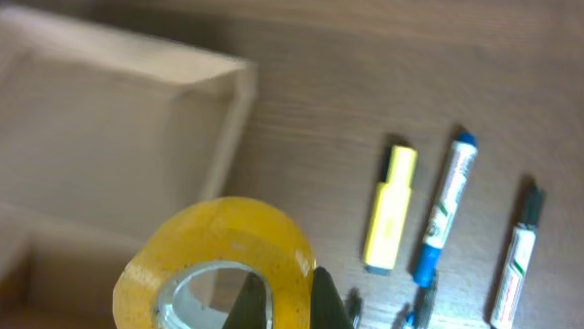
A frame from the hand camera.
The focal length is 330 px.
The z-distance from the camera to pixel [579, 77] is 284 mm.
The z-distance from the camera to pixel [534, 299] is 307 mm.
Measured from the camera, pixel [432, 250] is 293 mm away.
